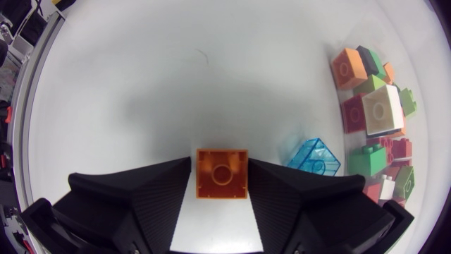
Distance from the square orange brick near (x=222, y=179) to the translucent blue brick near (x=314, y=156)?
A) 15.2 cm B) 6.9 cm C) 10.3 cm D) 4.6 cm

B)

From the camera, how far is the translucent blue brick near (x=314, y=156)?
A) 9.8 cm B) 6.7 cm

A)

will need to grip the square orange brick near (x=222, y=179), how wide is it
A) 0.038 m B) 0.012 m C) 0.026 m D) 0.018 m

A)

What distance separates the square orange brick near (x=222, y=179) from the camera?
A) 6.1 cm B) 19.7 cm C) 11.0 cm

C)

